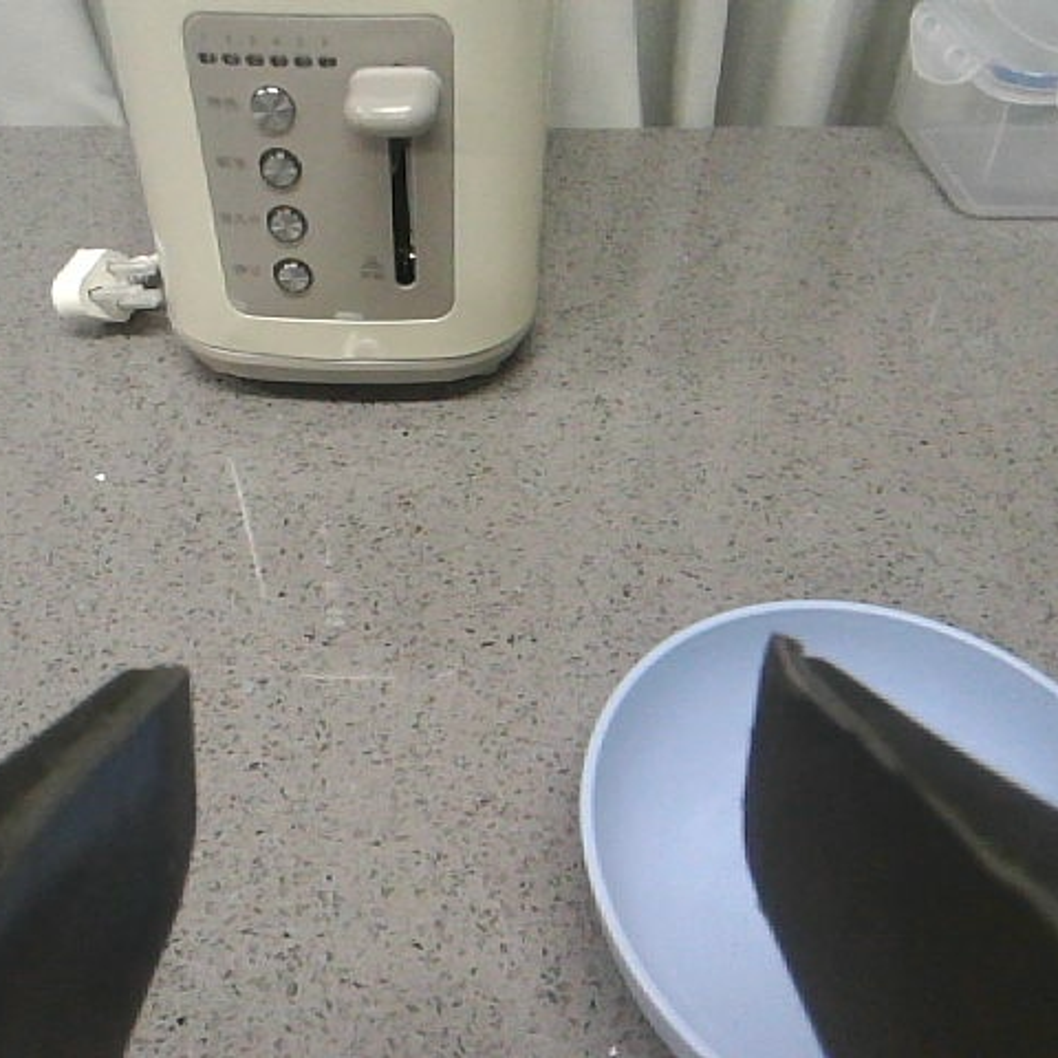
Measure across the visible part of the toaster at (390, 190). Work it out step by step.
Actual size ≈ 13.9 cm
Edges: (144, 190), (541, 190)
Size in pixels = 541 - 144 = 397 px
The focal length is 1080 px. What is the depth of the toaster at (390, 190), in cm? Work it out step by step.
Distance = focal length × actual size / size in pixels = 1080 × 13.9 / 397 = 37.8 cm
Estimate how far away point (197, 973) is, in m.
0.271
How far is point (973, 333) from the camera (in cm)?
47.3
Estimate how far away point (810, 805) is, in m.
0.100
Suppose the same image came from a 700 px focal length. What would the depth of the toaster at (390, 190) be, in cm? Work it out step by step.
Distance = focal length × actual size / size in pixels = 700 × 13.9 / 397 = 24.5 cm
